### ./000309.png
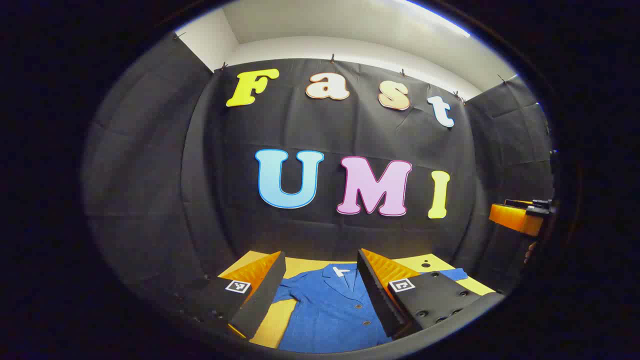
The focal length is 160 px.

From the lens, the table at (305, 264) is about 28.5 inches away.
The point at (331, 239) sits 30.0 inches from the camera.
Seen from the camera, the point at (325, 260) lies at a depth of 30.6 inches.
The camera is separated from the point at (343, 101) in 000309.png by 29.7 inches.
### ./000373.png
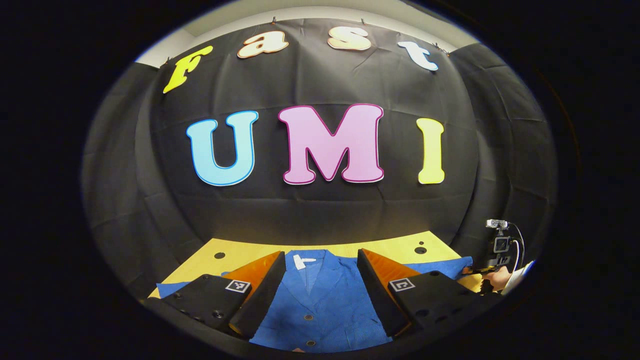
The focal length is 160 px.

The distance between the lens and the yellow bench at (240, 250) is 24.0 inches.
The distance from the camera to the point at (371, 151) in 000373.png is 20.8 inches.
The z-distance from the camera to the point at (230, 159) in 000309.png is 29.4 inches.
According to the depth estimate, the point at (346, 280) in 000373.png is 17.2 inches from the camera.
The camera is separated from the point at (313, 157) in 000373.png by 21.0 inches.
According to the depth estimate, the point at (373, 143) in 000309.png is 29.5 inches from the camera.
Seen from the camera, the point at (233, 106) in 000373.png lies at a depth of 19.1 inches.
